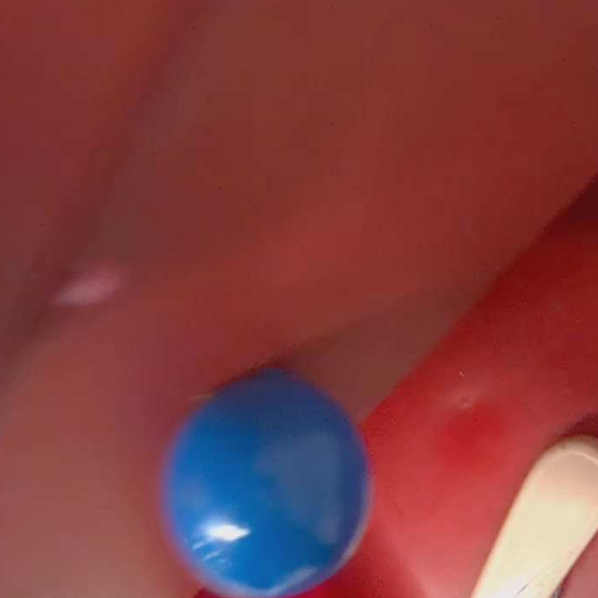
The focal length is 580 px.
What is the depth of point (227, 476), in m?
0.077
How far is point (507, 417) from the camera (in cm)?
17.4
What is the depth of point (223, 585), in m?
0.082
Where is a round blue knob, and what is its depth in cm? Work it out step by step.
Location: (265, 466)
Endpoints: (220, 389), (312, 587)
Size in pixels = √((312 - 220)² + (587 - 389)²) = 218 px
True size ≈ 2.9 cm
Depth = focal length × true size / size in pixels = 580 × 2.9 / 218 = 7.7 cm
